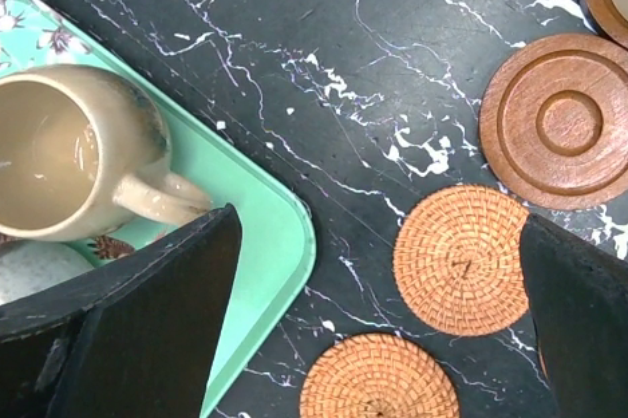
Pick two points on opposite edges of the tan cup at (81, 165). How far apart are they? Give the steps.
Actual span ≈ 9.3 cm
Opposite edges: (67, 66), (92, 236)
Span in pixels = √((92 − 67)² + (236 − 66)²) = 172 px
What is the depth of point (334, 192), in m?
0.349
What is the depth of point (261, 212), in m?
0.351
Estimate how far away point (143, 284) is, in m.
0.092
